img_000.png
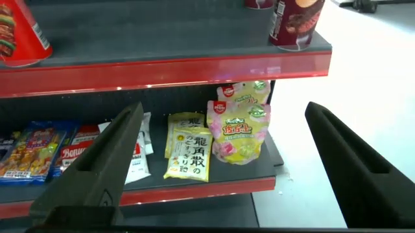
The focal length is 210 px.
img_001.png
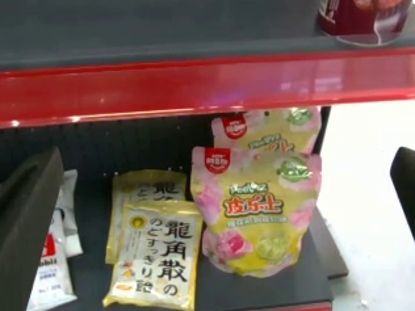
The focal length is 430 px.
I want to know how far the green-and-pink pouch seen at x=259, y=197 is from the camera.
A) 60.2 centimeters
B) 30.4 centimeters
A
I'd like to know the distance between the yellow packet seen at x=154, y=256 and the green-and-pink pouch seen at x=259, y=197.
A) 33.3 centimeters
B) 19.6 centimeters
B
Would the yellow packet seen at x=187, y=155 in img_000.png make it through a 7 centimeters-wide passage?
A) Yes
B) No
B
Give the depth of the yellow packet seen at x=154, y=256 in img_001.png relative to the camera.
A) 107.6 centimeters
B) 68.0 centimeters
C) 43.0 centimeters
B
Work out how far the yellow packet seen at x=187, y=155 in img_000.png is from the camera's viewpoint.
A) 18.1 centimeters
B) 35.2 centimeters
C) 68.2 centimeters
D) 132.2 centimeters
C
